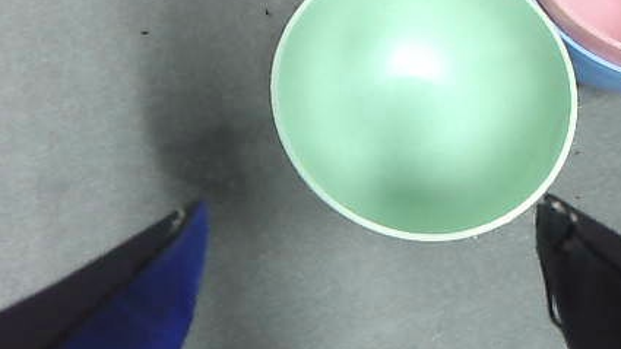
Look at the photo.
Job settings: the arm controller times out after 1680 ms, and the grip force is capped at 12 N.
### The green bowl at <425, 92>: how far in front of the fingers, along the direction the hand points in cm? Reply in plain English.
25 cm in the pointing direction.

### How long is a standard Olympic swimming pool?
A standard Olympic swimming pool is 50 metres long.

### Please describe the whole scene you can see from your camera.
A pale green bowl sits on a grey surface, seen from above. Part of a pink item and a blue item shows in the top right corner. Dark gripper fingers, one with a bright blue part, reach in from the lower left and lower right.

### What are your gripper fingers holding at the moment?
Nothing

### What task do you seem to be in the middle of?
Possibly picking up or stacking bowls

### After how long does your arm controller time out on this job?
1680 ms

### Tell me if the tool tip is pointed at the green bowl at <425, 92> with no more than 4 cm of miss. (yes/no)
no

